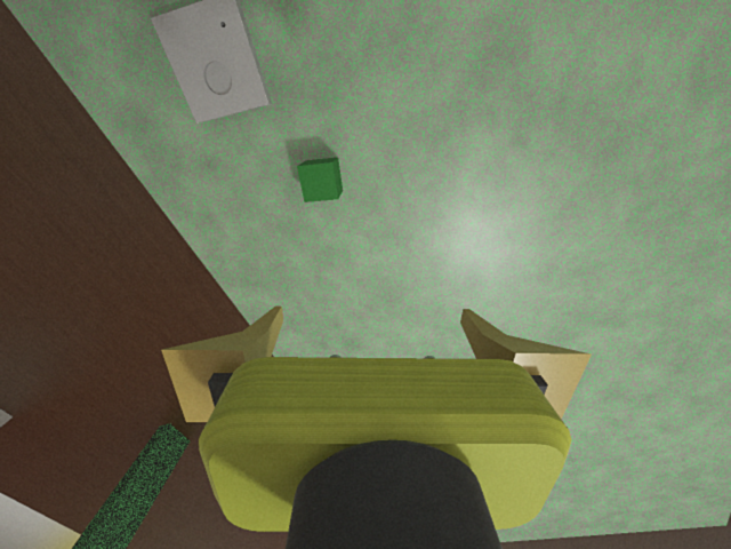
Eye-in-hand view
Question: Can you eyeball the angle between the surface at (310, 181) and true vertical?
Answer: approximately 90 degrees

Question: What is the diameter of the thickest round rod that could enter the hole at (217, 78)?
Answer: approximately 3.4 cm

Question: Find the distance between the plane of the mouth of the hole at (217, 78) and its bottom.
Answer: approximately 0.5 cm

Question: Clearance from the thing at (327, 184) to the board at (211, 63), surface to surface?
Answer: approximately 7.5 cm

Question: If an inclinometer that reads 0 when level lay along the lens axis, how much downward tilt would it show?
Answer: approximately 60 degrees

